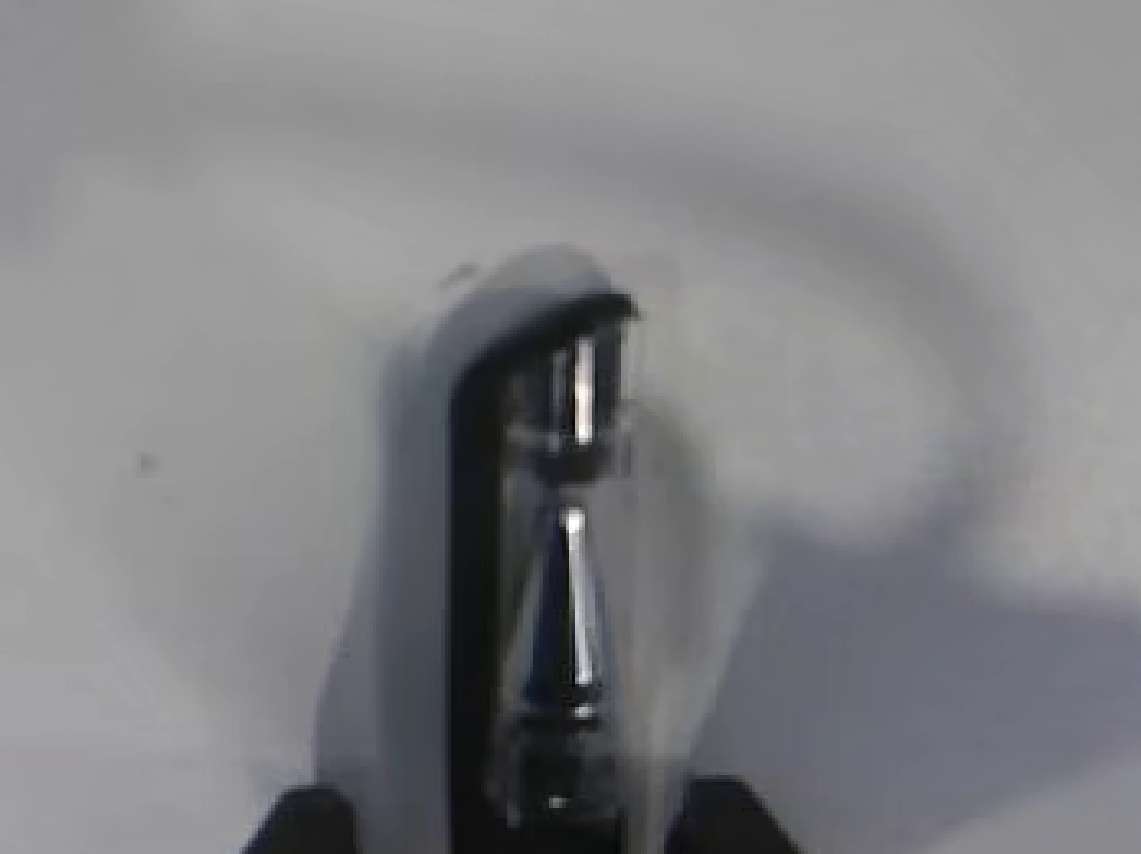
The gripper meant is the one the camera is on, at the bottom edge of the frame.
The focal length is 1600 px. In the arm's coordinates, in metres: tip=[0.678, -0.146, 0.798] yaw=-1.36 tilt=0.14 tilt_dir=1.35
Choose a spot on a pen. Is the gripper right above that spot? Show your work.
Pen: pixel (541, 423)
Spot straight below the gripper: (496, 829)
Gap right in the picture ≈ 0.003 m
Gap up in the picture ≈ 0.033 m
Picture right, in the arm's axes = (cos(yaw), sin(yaw)) = (cos(-1.36), sin(-1.36)) = (0.209, -0.978)
Picture up, in the arm's axes = (-sin(yaw), cos(yaw)) = (0.978, 0.209)
Move = gap right × picture right + gap up × picture up = 0.003 × (0.209, -0.978) + 0.033 × (0.978, 0.209) = (0.033, 0.004) m
Goal = tip + move = (0.678, -0.146) + (0.033, 0.004) = (0.711, -0.142) m
Length of the move = √(0.033² + 0.004²) = 0.033 m
Lined up (within 0.02 m)? 0.033 ≥ 0.02, so no
